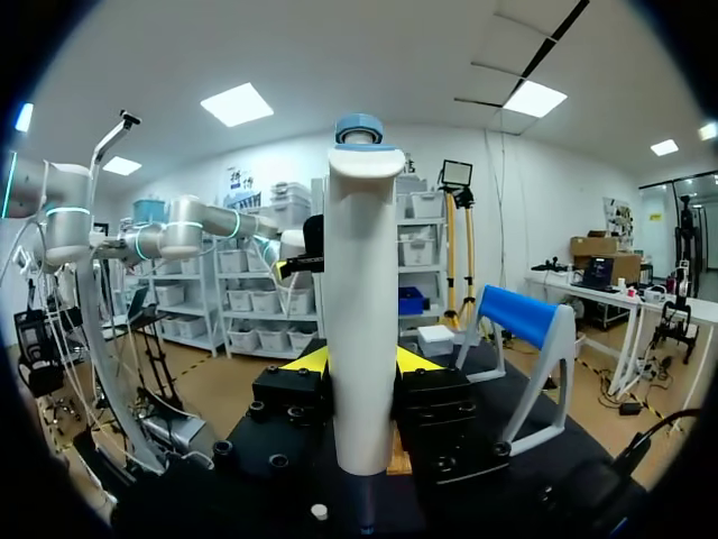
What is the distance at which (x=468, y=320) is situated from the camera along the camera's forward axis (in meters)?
2.074

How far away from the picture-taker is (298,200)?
218.6 cm

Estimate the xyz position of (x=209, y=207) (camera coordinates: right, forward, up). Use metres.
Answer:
(-0.496, 0.629, 0.176)

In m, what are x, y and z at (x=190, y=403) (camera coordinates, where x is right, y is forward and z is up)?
(-1.402, 1.262, -1.144)

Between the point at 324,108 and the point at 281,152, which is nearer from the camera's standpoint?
the point at 324,108

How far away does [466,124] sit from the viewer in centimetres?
237.3

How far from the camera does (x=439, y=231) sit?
2389 mm

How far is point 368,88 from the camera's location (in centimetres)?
179.1

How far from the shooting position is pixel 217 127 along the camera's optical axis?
2043 millimetres

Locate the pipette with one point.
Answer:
(361, 316)

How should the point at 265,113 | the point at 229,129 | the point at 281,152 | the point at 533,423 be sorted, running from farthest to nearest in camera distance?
the point at 281,152 → the point at 229,129 → the point at 265,113 → the point at 533,423

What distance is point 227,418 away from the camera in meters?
1.215

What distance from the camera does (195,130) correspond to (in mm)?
1961

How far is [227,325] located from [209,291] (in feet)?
1.880

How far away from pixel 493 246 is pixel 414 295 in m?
1.167

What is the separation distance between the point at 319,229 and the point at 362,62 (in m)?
1.836

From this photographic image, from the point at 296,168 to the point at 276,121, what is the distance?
25.36 inches

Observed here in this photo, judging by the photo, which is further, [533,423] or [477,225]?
[477,225]
